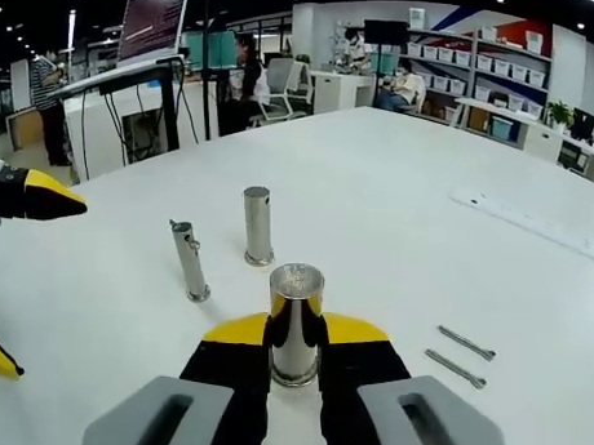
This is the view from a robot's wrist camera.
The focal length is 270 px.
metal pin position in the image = 296,306
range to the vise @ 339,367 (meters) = Not in view
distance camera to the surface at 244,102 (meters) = 2.16
